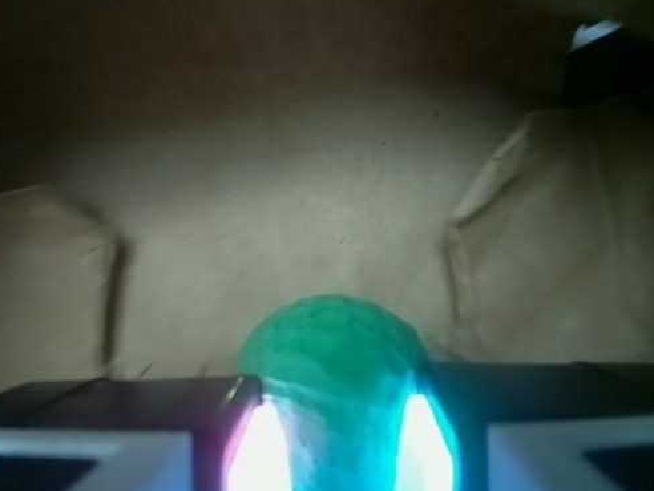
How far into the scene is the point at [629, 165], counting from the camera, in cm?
12.1 centimetres.
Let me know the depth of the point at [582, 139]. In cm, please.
12.6 centimetres.
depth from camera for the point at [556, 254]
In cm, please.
12.6 centimetres.
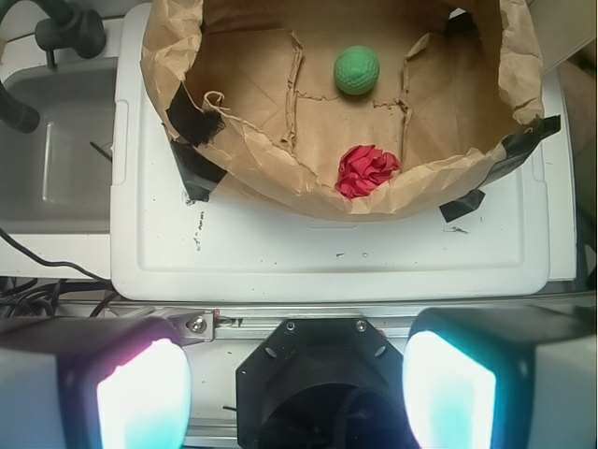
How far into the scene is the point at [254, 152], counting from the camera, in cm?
16.0 centimetres.
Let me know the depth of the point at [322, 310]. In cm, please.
27.1 centimetres.
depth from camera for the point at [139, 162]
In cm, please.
28.3 centimetres.
